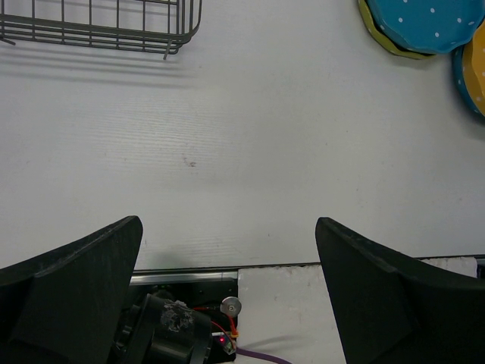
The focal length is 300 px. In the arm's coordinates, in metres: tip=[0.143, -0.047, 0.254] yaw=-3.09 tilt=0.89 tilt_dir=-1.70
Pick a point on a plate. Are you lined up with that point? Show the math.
Plate: at (421, 26)
Where the gripper would land, going straight down: (194, 197)
Gap right in the picture ~ 0.315 m
Gap up in the picture ~ 0.244 m
Picture right, in the arm's axes = (cos(yaw), sin(yaw)) = (cos(-3.09), sin(-3.09)) = (-0.999, -0.052)
Picture up, in the arm's axes = (-sin(yaw), cos(yaw)) = (0.052, -0.999)
Move = gap right * picture right + gap up * picture up = 0.315 * (-0.999, -0.052) + 0.244 * (0.052, -0.999) = (-0.302, -0.260) m
New position = tip + move = (0.143, -0.047) + (-0.302, -0.260) = (-0.159, -0.307) m
Distance to move = sqrt((-0.302)**2 + (-0.260)**2) = 0.399 m
Lined up (within 0.02 m)? 0.399 >= 0.02, so no
